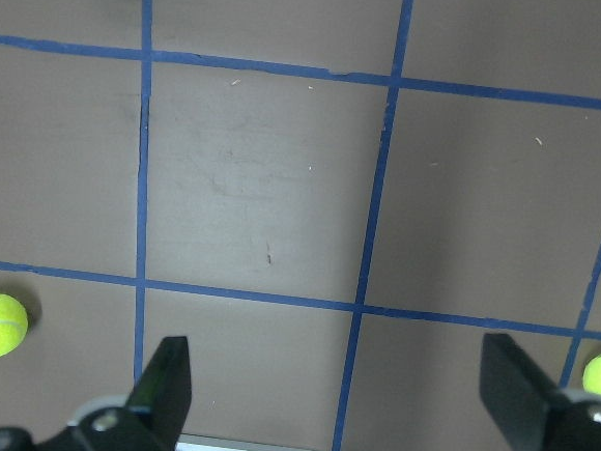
1. how much further back is point (99, 331) compared to point (212, 40)
Give it in cm.
9.0cm
